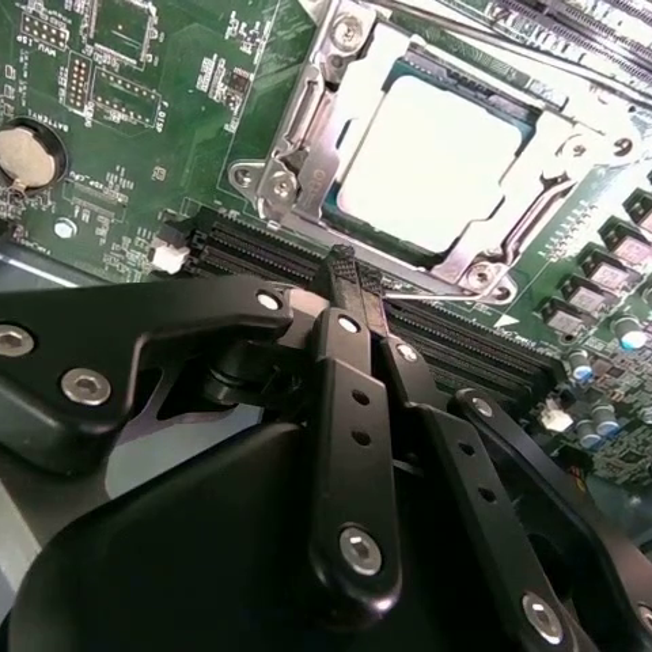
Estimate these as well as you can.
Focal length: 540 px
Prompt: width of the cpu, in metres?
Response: 0.043

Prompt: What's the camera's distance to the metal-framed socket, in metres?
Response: 0.153

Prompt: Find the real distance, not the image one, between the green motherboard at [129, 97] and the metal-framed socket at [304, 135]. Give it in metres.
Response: 0.054

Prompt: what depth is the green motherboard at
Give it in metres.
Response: 0.159

